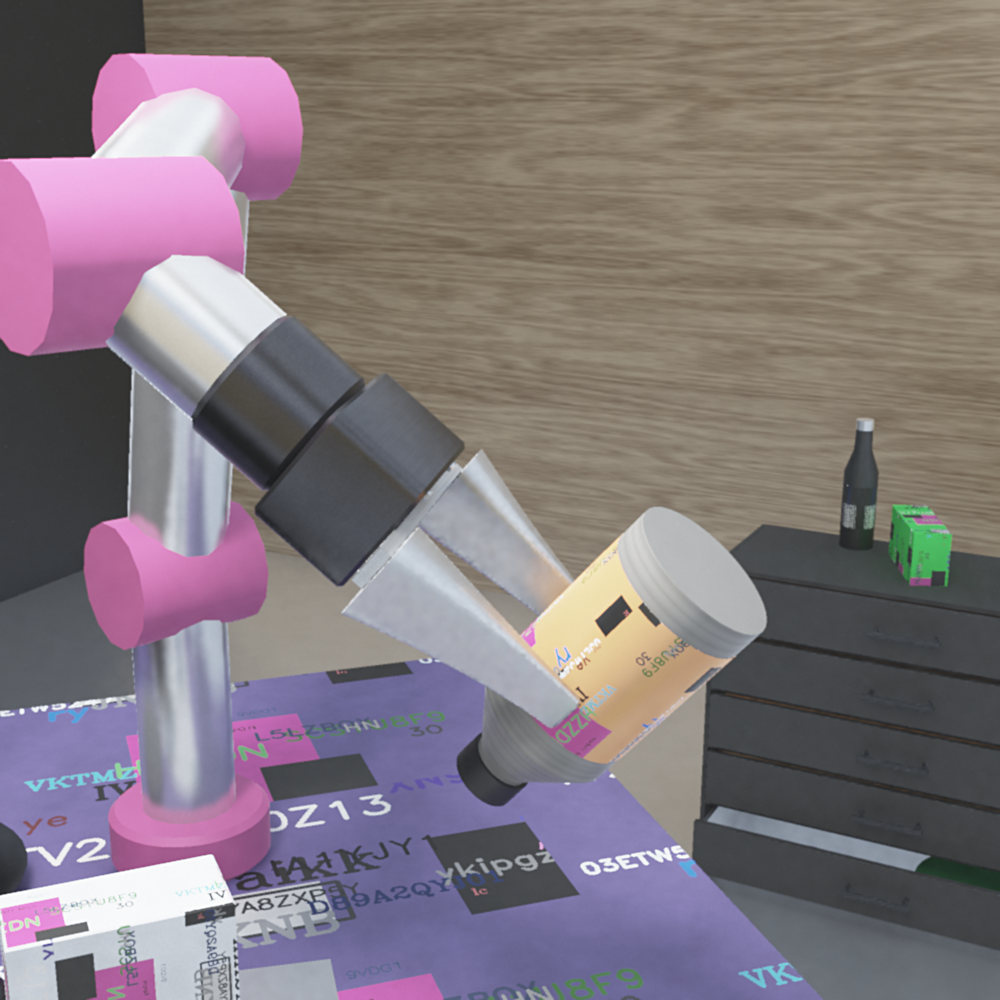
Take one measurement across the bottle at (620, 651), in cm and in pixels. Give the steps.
Physical size ≈ 14.9 cm
Edge pixels: (473, 794), (726, 550)
Apparent size = √((726 - 473)² + (794 - 550)²) = 351 px
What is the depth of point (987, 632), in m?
2.248
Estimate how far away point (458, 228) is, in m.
3.775
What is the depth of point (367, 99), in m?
3.809
